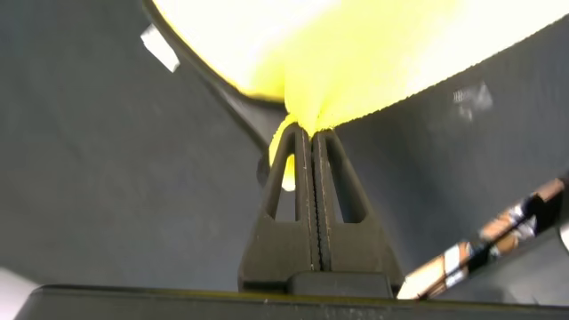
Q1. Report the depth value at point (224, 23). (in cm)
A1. 21.2

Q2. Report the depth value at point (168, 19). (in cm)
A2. 20.6

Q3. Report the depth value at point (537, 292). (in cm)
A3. 34.2

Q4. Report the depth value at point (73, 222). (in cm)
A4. 26.1

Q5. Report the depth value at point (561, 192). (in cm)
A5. 29.9

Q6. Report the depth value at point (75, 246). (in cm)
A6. 27.0

